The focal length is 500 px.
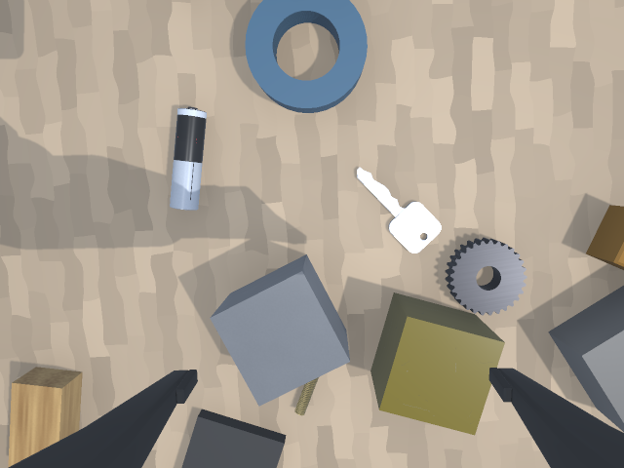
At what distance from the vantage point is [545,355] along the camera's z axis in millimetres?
269

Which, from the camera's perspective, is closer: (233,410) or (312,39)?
(312,39)

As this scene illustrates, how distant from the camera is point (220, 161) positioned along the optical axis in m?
0.26

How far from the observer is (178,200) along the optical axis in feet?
0.82

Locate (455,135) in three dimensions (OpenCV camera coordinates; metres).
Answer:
(0.075, -0.051, 0.257)

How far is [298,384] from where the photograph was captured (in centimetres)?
22.6

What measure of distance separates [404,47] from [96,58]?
0.518 feet

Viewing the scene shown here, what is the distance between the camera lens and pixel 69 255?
10.65 inches

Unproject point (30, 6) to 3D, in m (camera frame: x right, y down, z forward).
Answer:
(-0.143, -0.116, 0.256)

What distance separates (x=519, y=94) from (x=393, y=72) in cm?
6.6

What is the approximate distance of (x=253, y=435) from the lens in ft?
0.89

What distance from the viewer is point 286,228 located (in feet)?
0.87

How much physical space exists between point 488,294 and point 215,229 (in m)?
0.15

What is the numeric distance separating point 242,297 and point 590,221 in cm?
18.5

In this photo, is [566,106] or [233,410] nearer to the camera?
[566,106]

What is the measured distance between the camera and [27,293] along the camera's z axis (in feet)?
0.90
